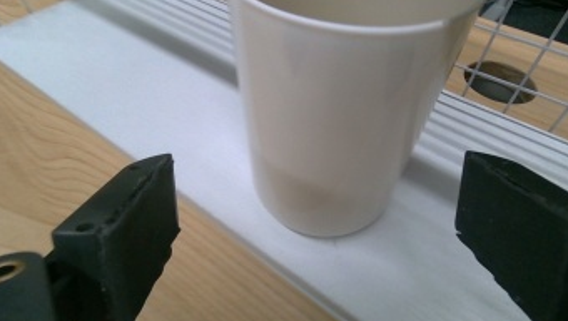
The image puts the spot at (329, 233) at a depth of 156 millimeters.
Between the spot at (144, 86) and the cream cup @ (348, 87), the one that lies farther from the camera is the spot at (144, 86).
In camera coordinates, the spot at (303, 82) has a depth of 93 millimeters.
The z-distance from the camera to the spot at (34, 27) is 268 millimeters.
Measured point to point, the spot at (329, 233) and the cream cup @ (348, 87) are 82 millimeters apart.
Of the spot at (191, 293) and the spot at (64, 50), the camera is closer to the spot at (191, 293).
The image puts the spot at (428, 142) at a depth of 197 millimeters.
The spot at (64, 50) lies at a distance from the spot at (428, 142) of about 246 millimeters.
